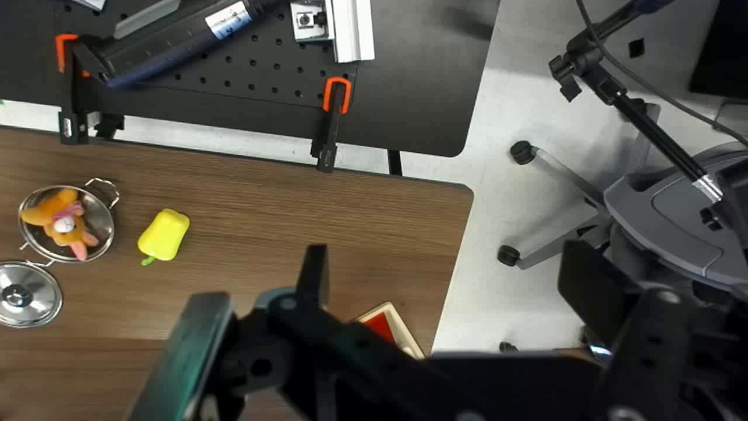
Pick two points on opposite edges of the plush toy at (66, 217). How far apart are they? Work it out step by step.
Physical span: about 5.0 cm
Opposite edges: (52, 238), (78, 201)
Apparent span = sqrt((78 - 52)^2 + (238 - 201)^2) = 45 px
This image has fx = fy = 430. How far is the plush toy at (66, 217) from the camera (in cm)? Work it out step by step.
Depth = focal length * physical span / apparent span = 430 * 5.0 / 45 = 47.8 cm
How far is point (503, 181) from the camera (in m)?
1.432
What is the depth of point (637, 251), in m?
1.010
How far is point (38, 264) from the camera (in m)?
0.535
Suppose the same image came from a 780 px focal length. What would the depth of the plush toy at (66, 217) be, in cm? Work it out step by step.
Depth = focal length * physical span / apparent span = 780 * 5.0 / 45 = 86.7 cm
